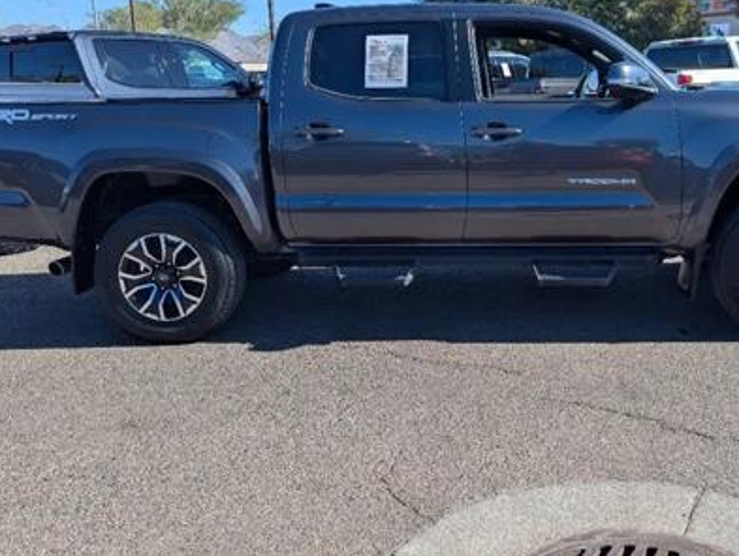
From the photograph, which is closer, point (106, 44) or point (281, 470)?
point (281, 470)

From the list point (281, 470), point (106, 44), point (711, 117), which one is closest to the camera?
point (281, 470)

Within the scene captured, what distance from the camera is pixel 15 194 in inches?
208

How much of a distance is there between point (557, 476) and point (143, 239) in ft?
9.39

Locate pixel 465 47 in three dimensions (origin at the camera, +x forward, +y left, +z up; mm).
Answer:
(4864, -549, 1322)

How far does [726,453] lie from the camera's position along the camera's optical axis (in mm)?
3527

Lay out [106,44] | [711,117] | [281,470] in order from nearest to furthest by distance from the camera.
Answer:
[281,470], [711,117], [106,44]

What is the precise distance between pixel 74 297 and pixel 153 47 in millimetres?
3536

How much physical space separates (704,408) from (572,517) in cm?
119

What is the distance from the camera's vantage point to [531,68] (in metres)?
5.28

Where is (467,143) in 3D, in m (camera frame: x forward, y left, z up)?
(4.79, -0.55, 0.75)

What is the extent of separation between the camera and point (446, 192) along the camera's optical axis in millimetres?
4900

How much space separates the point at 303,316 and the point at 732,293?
105 inches

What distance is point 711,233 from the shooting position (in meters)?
4.85

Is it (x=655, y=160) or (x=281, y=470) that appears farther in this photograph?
(x=655, y=160)

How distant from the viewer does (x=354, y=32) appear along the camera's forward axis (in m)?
4.99

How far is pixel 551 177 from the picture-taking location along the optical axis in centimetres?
477

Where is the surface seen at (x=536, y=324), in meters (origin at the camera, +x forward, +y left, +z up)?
(5.27, -1.03, -0.28)

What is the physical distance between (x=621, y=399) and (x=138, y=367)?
2623 mm

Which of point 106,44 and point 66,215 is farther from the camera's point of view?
point 106,44

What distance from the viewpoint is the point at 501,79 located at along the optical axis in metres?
5.04

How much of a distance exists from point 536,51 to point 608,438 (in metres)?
2.74

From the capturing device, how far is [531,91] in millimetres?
5031
